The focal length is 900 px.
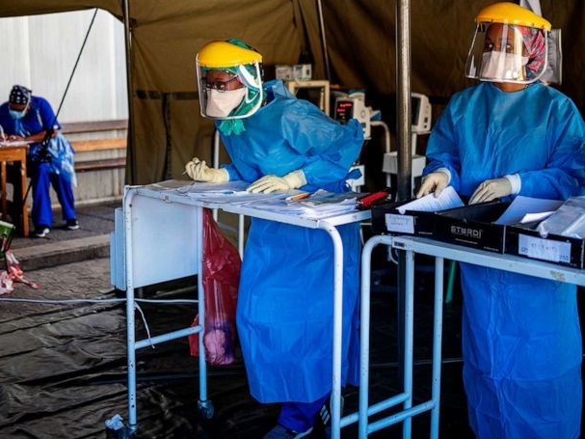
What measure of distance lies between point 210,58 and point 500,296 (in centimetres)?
123

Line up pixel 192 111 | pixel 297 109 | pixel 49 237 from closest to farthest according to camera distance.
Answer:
pixel 297 109, pixel 192 111, pixel 49 237

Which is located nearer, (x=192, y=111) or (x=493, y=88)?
(x=493, y=88)

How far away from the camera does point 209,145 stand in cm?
552

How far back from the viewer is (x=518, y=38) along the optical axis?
2620mm

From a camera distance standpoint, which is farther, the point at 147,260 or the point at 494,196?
the point at 147,260

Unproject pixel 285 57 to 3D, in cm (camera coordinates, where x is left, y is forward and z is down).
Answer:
(4, 576, -104)

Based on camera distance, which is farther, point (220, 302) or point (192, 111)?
point (192, 111)

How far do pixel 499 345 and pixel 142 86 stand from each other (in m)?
3.07

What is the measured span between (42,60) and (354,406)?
5.26 meters

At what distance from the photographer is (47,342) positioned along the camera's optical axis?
438 cm

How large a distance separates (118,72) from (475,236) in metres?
6.66

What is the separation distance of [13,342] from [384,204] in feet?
8.12

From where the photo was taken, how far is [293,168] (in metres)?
3.19

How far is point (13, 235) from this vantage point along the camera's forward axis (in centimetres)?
679

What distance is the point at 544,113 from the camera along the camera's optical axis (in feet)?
8.90

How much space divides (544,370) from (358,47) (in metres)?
3.37

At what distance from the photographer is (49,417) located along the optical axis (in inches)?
137

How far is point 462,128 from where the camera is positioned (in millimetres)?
2848

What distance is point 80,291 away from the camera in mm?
5421

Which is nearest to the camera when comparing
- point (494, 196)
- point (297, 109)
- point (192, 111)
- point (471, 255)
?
point (471, 255)

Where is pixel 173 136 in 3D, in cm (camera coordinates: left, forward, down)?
(70, 531, -49)

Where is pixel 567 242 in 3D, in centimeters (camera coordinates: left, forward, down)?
(-63, 205, 5)
